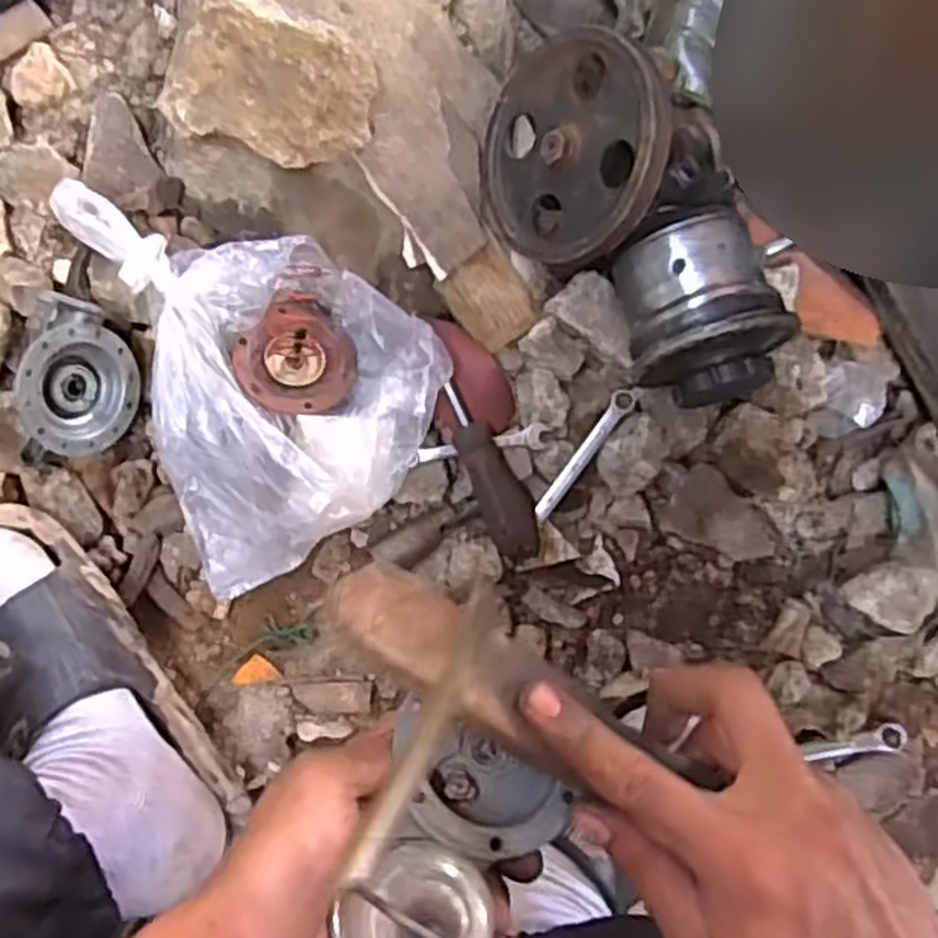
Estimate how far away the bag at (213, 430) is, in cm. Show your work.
Opposite edges: (63, 180), (237, 599)
Real size ≈ 28.5 cm
Apparent size = √((237 − 63)² + (599 − 180)²) = 454 px
Focal length ≈ 880 px
Depth = focal length × real size / apparent size = 880 × 28.5 / 454 = 55.2 cm
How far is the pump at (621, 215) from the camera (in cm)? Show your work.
Opposite edges: (513, 71), (772, 373)
Real size ≈ 24.2 cm
Apparent size = √((772 − 513)² + (373 − 71)²) = 398 px
Depth = focal length × real size / apparent size = 880 × 24.2 / 398 = 53.5 cm
